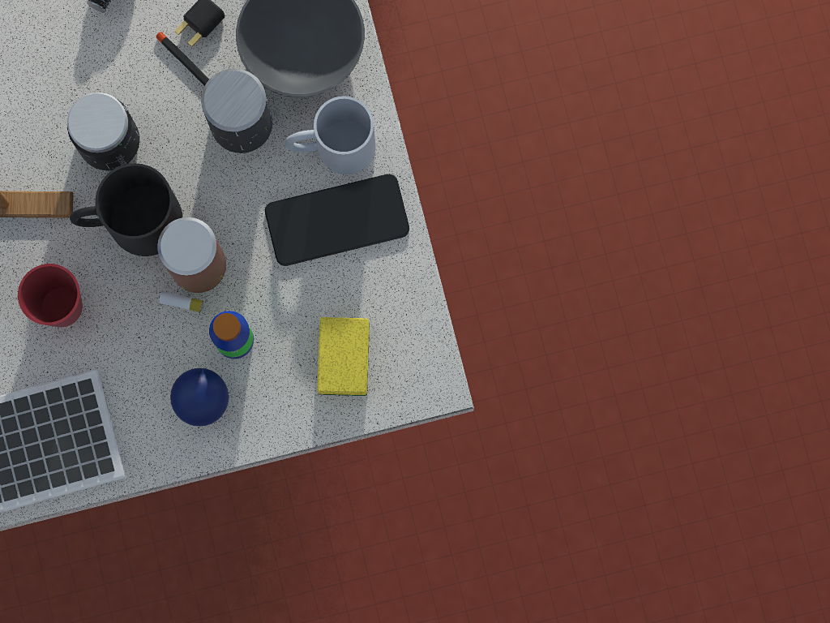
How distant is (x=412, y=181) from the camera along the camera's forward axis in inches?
95.97

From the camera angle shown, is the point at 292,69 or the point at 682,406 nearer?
the point at 292,69

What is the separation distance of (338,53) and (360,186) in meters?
0.164

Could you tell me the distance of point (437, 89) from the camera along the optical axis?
11.227 feet

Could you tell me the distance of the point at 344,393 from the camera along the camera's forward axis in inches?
93.71

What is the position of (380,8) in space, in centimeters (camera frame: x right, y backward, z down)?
(-5.7, -344.6, -50.5)

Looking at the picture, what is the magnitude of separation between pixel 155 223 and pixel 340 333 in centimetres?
25.9

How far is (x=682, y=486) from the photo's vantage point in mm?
3311

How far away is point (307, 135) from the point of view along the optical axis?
7.739ft

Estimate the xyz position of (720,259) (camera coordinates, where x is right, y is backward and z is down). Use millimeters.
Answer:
(500, -3372, -85)

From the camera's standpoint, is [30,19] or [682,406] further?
[682,406]

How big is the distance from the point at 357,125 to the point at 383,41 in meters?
1.017

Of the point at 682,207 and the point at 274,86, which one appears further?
the point at 682,207

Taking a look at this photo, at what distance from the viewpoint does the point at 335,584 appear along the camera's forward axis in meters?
3.289

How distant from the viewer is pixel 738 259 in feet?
11.062

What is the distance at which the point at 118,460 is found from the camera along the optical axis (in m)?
2.371

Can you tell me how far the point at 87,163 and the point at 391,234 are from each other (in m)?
0.369
